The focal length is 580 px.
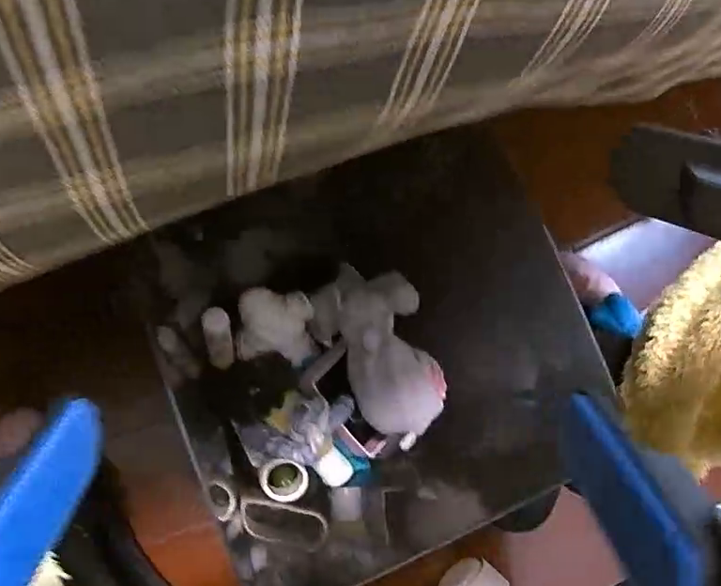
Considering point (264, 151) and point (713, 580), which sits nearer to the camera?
point (713, 580)

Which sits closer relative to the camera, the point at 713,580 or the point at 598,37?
the point at 713,580

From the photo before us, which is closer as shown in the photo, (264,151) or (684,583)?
(684,583)

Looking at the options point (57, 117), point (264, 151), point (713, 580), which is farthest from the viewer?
point (264, 151)

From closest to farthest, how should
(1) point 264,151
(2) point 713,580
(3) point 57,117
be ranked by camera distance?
(2) point 713,580, (3) point 57,117, (1) point 264,151

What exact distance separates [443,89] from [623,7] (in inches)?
2.00

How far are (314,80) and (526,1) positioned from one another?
1.85 inches

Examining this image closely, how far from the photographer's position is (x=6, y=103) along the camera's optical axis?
3.05 inches

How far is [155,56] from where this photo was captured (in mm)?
83

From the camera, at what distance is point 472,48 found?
11.3 cm

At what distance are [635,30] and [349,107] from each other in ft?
0.262

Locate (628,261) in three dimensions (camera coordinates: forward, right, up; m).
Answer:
(0.507, 0.254, 0.025)

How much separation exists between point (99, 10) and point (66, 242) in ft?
0.237

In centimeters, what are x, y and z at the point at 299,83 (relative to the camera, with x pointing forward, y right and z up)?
(10.5, -1.2, 4.0)

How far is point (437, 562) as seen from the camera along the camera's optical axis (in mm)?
450

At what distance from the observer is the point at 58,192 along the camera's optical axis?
105 millimetres

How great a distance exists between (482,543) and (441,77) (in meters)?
0.451

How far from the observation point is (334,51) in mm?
100

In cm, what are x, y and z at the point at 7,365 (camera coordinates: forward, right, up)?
(38.4, -26.9, -6.2)

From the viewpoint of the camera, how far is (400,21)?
0.322 feet

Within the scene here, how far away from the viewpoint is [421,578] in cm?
44.2

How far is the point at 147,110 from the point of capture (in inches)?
3.73

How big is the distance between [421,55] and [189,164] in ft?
0.176
